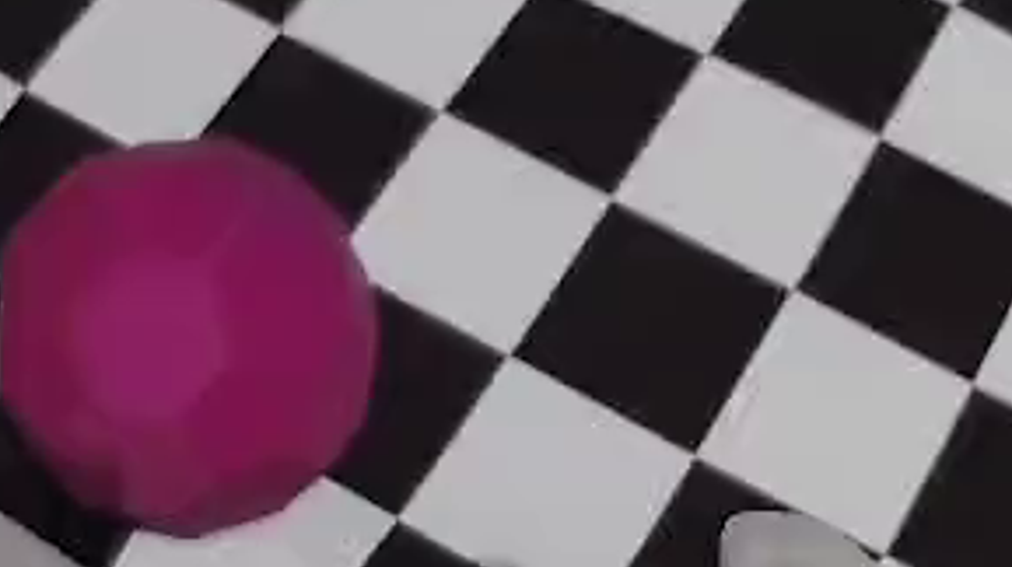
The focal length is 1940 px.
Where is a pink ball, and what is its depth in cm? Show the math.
Position in the image: (187, 309)
Edge pixels: (187, 145), (187, 533)
Size in pixels = 533 - 145 = 388 px
True size: about 3.3 cm
Depth = focal length * true size / size in pixels = 1940 * 3.3 / 388 = 16.5 cm
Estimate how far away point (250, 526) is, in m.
0.176
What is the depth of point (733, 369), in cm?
18.5
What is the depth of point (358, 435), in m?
0.181
